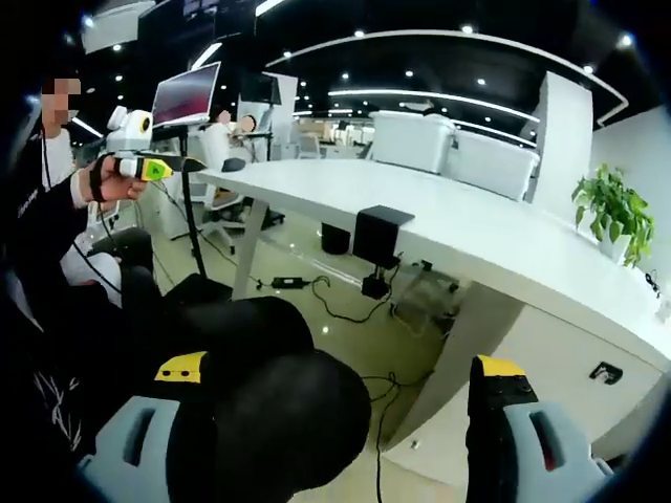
**Question:** Locate a black fixture with one point. Answer "can't see it" if you can't see it.
**Answer:** <380, 233>

**Question:** camera to point <250, 92> distance pls
Measure in cm.
**Answer:** 145.1 cm

